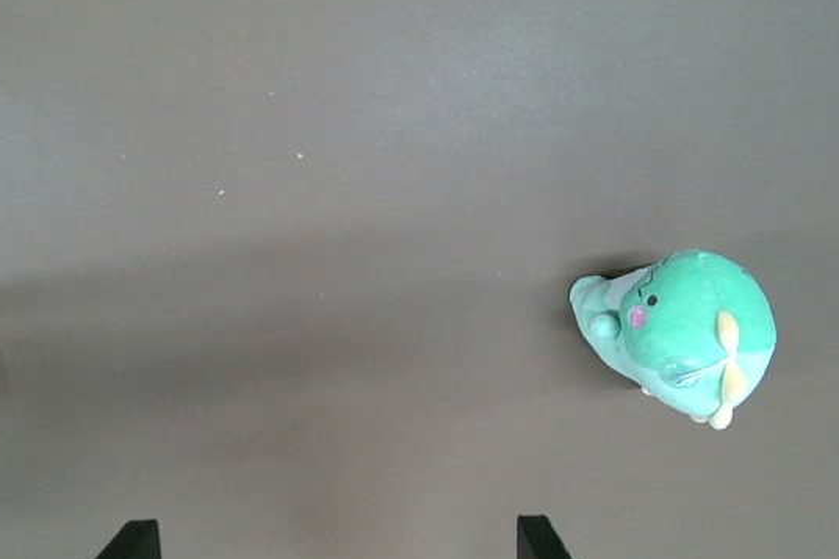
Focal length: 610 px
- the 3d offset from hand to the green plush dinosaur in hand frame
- right: 22.2 centimetres, up: 1.5 centimetres, forward: 25.5 centimetres
